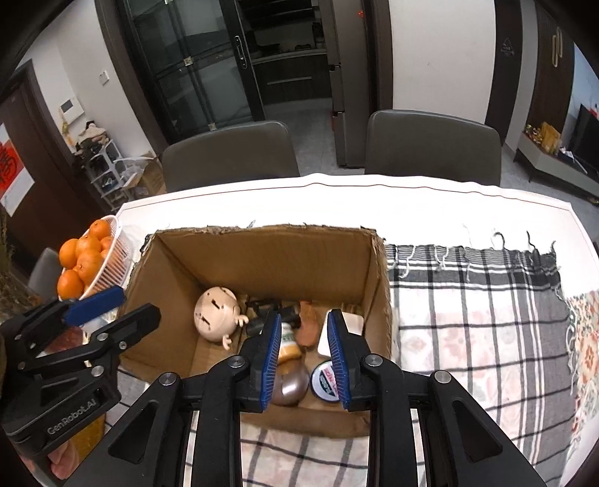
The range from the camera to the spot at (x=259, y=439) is 0.211 m.
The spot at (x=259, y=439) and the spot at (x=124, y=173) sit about 1.799 m from each other.
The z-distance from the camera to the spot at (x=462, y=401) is 0.051 m.
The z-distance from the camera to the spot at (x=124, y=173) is 1.213 m.
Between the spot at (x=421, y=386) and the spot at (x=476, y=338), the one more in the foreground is the spot at (x=421, y=386).
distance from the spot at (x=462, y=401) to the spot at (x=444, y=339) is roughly 0.241 m
